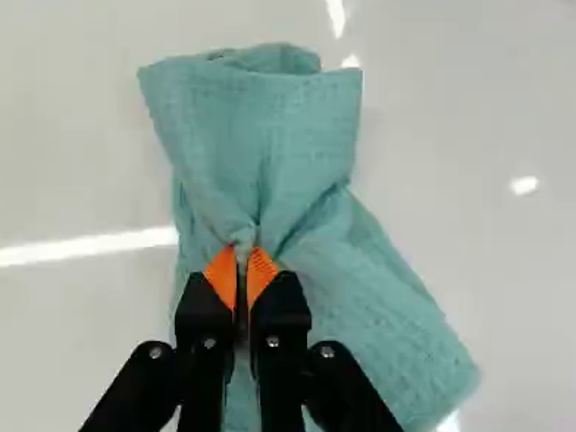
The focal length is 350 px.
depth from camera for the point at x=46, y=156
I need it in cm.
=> 21.3 cm
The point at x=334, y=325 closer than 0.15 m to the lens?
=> nope
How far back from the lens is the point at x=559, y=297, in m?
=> 0.237 m
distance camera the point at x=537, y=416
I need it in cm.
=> 21.7 cm
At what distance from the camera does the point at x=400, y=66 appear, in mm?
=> 266 mm
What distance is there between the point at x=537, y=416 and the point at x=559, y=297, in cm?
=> 7.0 cm
